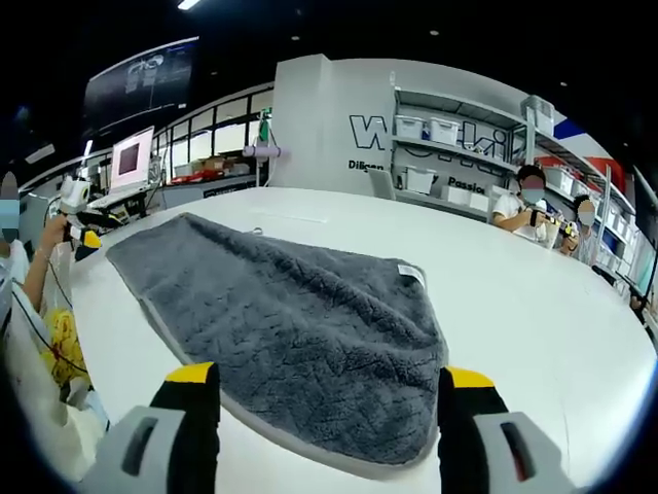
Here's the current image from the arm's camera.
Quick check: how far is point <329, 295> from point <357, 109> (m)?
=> 2.79
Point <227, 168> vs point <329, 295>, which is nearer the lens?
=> point <329, 295>
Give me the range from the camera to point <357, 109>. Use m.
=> 2.18
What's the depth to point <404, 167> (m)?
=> 2.31
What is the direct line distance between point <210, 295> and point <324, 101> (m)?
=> 2.91
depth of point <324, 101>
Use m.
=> 2.20
